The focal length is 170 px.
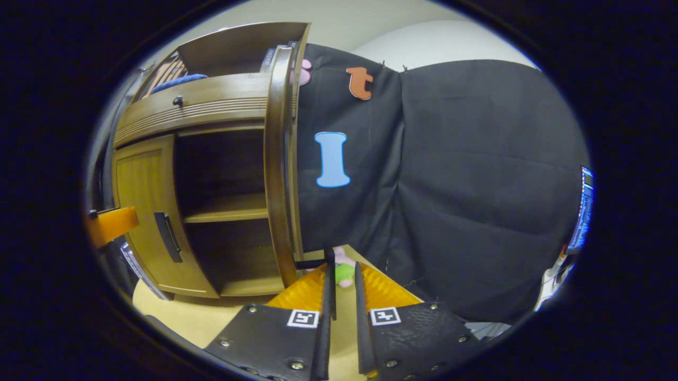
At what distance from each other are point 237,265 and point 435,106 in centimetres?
124.7

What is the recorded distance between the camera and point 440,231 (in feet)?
2.459

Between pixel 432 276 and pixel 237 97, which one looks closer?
pixel 237 97

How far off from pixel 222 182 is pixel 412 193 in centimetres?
94.1

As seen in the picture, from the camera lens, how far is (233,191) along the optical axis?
549 millimetres

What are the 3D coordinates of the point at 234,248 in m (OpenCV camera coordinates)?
(-0.452, 0.266, 0.590)

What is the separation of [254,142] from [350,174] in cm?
50.1

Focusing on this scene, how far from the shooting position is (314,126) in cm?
74.2

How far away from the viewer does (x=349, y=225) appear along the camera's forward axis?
94.8 centimetres

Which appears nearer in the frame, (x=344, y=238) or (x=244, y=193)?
(x=244, y=193)

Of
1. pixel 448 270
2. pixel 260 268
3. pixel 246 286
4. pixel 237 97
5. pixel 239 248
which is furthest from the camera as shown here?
pixel 448 270

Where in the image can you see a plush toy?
(344, 271)

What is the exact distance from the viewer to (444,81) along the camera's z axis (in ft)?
1.962

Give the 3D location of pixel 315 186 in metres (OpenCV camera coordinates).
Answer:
(-0.118, -0.046, 0.802)

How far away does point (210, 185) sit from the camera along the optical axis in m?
0.501

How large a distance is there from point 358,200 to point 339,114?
0.542 meters

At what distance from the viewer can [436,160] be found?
75.3 centimetres

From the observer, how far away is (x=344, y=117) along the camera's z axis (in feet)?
2.650
